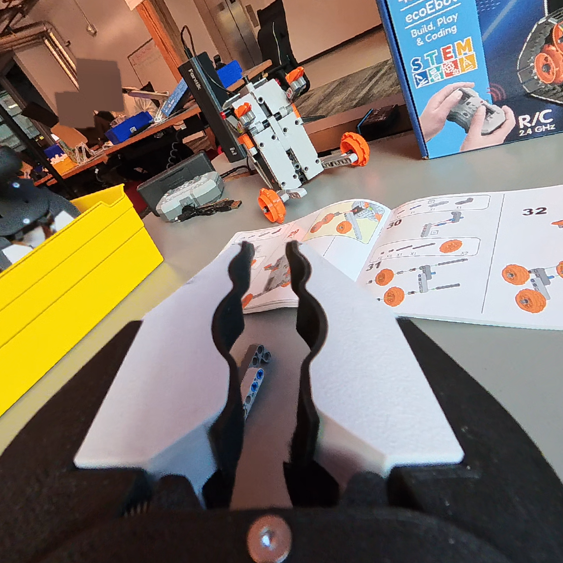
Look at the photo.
the spot at pixel [47, 467] distance from lens = 6.2 cm.
the spot at pixel [200, 123] depth beyond the spot at pixel [16, 191] = 185.7 cm.
the spot at pixel [344, 467] range from camera = 7.1 cm.
3D dist the spot at pixel [551, 39] to the spot at pixel [122, 387] = 33.9 cm.
the spot at pixel [122, 387] camera depth = 7.7 cm.
